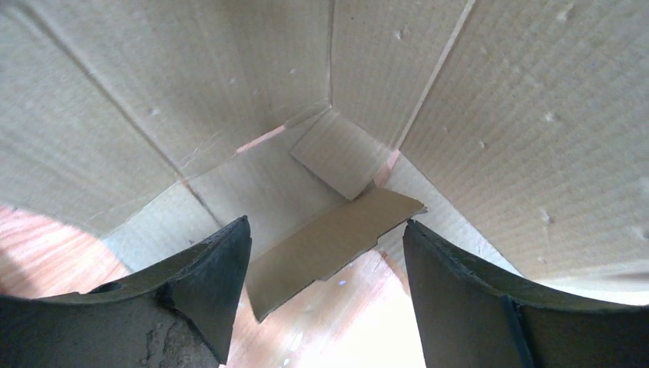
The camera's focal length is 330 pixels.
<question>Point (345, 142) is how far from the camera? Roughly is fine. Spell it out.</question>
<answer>one hundred ninety-three millimetres</answer>
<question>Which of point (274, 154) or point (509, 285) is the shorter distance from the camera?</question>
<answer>point (509, 285)</answer>
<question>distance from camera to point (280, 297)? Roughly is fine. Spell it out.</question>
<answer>one hundred forty-four millimetres</answer>
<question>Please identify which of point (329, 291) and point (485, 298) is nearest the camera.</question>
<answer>point (485, 298)</answer>
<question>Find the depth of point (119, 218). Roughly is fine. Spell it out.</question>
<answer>one hundred sixty-two millimetres</answer>
